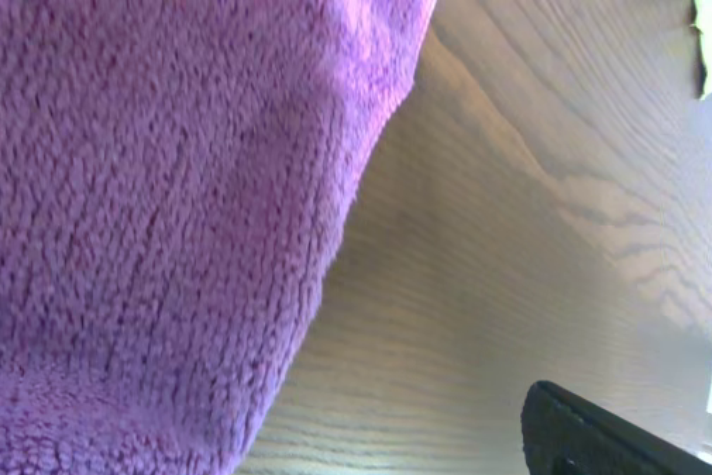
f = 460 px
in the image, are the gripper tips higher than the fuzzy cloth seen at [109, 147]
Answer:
No.
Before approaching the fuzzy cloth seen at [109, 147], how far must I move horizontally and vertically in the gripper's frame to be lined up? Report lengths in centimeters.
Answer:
You'd move 3.7cm left and 5.2cm up.
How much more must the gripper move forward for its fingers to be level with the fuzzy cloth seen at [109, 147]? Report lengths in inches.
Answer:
Something like 0.8in.
